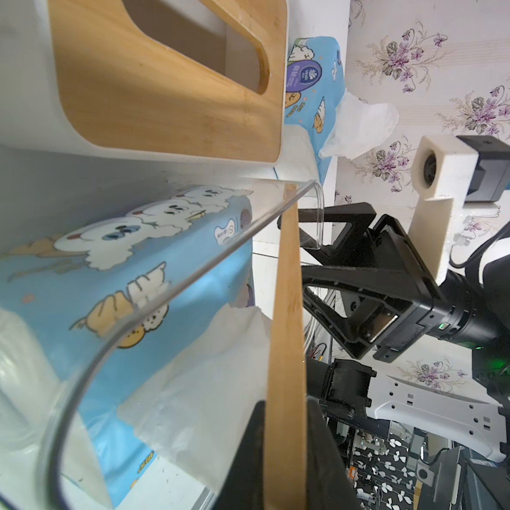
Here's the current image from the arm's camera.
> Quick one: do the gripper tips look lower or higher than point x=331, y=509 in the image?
The gripper tips are higher in the image.
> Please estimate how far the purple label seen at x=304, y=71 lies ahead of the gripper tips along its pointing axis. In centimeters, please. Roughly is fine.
Something like 30 cm.
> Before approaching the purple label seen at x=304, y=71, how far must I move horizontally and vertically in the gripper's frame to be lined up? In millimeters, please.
Go 17 mm to the right and 111 mm up.
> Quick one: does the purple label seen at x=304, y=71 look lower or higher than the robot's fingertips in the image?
The purple label seen at x=304, y=71 is higher in the image.
